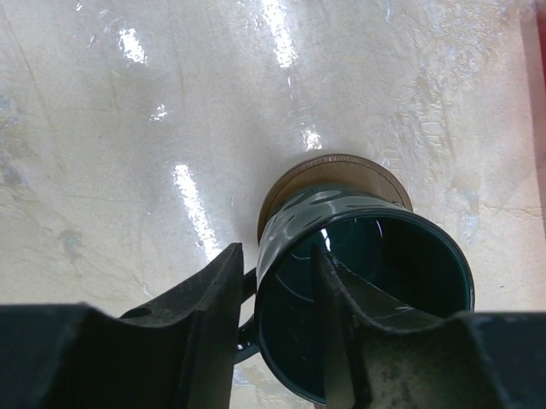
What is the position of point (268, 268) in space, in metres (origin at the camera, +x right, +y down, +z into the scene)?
(-0.004, 0.021, 0.119)

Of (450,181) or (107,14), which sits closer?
(107,14)

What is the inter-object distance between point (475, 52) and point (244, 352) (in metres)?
0.230

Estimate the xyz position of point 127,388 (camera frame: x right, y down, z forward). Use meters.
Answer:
(-0.021, 0.025, 0.046)

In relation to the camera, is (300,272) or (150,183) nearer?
(300,272)

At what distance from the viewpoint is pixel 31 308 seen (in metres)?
0.034

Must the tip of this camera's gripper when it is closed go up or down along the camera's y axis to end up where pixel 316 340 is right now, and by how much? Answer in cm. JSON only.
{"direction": "down", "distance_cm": 4.8}

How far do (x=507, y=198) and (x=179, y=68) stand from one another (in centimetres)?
24.5

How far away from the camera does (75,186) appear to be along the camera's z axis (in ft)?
0.739

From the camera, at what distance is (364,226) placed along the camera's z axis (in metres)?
0.211

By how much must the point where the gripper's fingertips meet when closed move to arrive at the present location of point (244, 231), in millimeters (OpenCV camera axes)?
(-24, -3, 89)

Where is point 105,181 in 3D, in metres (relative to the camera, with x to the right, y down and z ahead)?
(-0.118, -0.019, 0.226)

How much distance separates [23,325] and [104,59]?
0.221 meters

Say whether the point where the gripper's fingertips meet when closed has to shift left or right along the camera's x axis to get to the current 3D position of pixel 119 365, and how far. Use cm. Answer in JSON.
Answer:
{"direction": "left", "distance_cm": 1.9}

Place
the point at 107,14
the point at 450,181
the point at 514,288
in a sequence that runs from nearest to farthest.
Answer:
the point at 107,14 < the point at 450,181 < the point at 514,288

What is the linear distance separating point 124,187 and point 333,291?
0.186 meters

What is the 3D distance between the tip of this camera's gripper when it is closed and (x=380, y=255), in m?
0.085

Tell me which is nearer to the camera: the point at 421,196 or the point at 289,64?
the point at 289,64

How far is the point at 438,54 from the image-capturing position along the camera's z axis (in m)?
0.216

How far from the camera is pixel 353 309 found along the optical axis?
75mm

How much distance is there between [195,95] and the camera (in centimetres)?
21.5

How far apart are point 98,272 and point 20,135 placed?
104 millimetres

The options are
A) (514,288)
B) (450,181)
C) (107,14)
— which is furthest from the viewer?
(514,288)

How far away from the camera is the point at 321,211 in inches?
5.22

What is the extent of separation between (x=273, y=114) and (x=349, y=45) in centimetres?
6.5

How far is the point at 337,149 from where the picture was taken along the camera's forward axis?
0.228 metres

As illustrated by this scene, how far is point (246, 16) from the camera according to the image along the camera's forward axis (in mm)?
206
